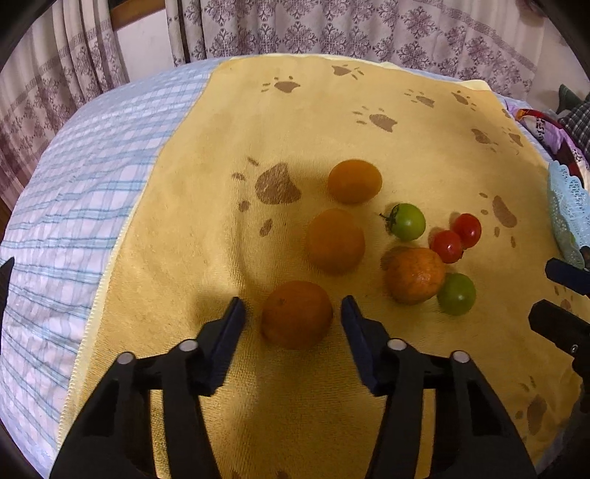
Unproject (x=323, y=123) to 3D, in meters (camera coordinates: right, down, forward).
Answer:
(0.034, -0.133, 0.226)

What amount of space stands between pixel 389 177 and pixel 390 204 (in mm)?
32

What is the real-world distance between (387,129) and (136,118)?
39.0 centimetres

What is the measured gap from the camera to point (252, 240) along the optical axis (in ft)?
0.500

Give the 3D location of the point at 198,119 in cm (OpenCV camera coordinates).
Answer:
(-12.0, -15.8, 24.1)

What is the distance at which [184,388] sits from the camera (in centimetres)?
5.3

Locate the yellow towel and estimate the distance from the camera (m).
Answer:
(369,121), 0.235 m

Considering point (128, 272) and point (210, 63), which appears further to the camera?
point (210, 63)

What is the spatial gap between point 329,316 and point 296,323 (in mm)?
19

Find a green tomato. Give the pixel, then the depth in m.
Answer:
[456,294], 0.118 m

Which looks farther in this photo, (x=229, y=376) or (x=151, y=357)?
(x=229, y=376)

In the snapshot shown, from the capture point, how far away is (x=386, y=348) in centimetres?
7.3

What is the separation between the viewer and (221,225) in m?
0.154

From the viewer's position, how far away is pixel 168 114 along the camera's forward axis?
10.70 inches

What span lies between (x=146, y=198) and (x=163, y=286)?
0.091 m

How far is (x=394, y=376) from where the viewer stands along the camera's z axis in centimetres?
6.2

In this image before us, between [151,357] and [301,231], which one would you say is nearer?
[151,357]

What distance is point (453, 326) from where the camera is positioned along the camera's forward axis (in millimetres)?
123

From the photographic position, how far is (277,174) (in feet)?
0.594
